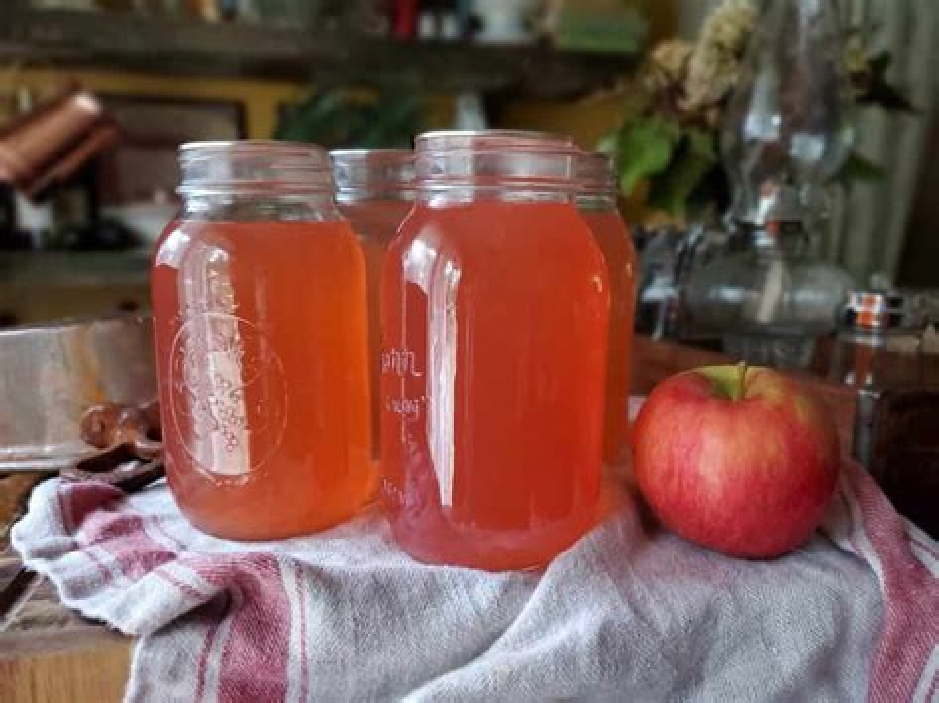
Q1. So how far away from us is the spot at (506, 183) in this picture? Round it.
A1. 19 in

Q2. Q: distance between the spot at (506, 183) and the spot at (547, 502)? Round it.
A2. 5 in

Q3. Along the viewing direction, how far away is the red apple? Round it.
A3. 20 in

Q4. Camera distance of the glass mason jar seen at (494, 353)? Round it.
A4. 19 in

